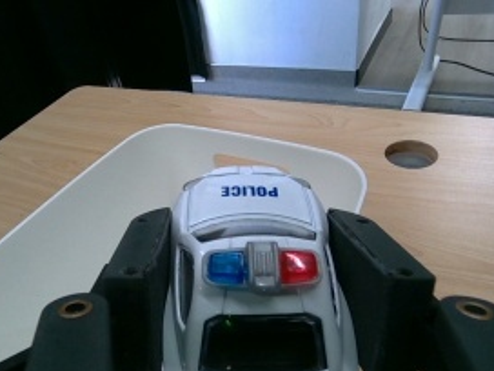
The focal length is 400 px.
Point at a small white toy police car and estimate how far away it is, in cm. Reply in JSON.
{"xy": [260, 355], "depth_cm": 7.8}
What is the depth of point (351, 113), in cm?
47.7
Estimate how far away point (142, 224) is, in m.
0.09
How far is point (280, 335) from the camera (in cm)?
7.8
